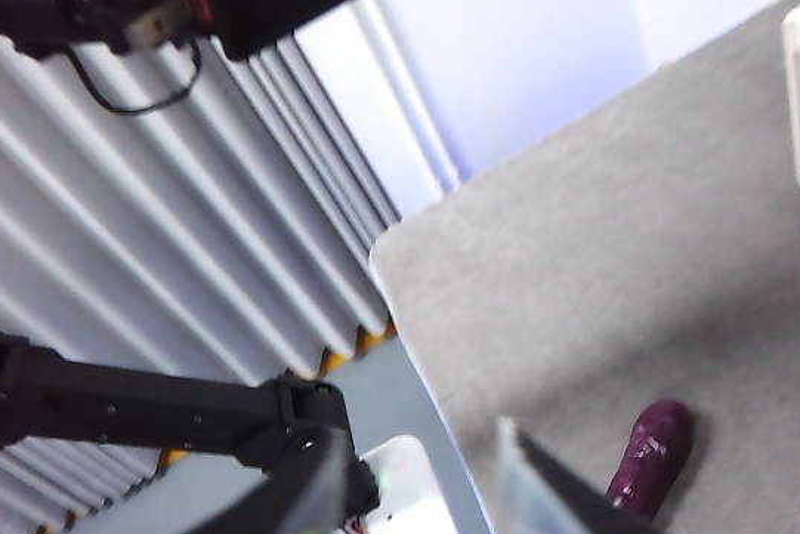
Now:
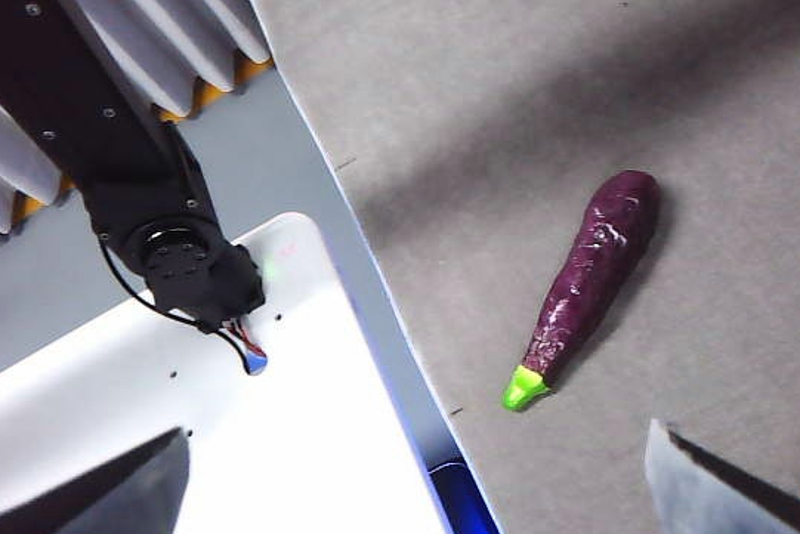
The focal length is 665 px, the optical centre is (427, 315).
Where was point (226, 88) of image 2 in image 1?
[349, 355]
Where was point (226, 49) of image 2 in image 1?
[352, 325]
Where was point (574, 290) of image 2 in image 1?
[626, 490]
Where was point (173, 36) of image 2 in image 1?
[311, 316]
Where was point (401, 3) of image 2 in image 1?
[491, 287]
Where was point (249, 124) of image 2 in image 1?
[364, 385]
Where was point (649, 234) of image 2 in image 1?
[688, 449]
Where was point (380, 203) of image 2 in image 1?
[473, 427]
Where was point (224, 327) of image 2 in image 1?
[346, 524]
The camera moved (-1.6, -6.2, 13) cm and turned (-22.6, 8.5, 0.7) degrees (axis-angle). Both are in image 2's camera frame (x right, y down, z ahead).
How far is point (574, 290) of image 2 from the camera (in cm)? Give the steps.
In image 1: (626, 490)
Lens distortion: small
Corrected for the turn = (626, 490) rotated by (22.6, -8.5, -0.7) degrees = (518, 220)
Parallax in y = 220 - 290 = -70 px
Pixels from centre = 220 - 315 = -95 px
Depth = (focal length × move down - pixels from centre × move ahead) / parallax = (665 × (-6.2) - (-95) × 13) / (-70) = (-4123 - (-1235)) / (-70) = -2888 / (-70) = 41.3 cm
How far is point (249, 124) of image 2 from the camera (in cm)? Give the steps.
In image 1: (364, 385)
Lens distortion: small
Corrected for the turn = (364, 385) rotated by (22.6, -8.5, -0.7) degrees = (256, 116)
Parallax in y = 116 - 124 = -8 px, too small to triangulate
Estimated depth ≈ 161.8 cm
